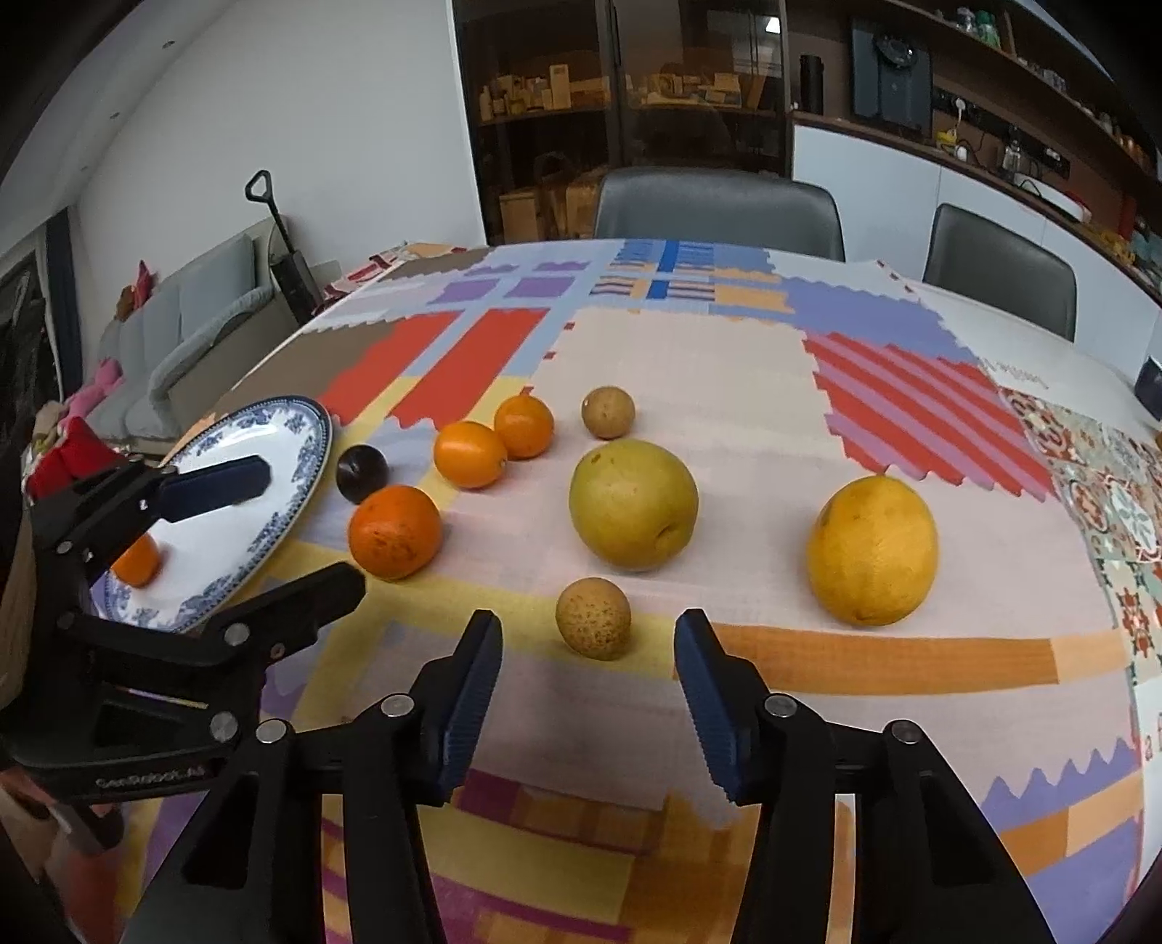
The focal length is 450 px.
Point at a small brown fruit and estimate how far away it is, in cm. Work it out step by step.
Location: (592, 618)
Endpoints: (593, 577), (593, 659)
Apparent size = 659 - 577 = 82 px
Actual size ≈ 2.8 cm
Distance from the camera = focal length · actual size / apparent size = 450 · 2.8 / 82 = 15.4 cm
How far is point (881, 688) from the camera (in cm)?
13.1
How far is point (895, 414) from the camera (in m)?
0.242
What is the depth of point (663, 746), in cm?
13.1
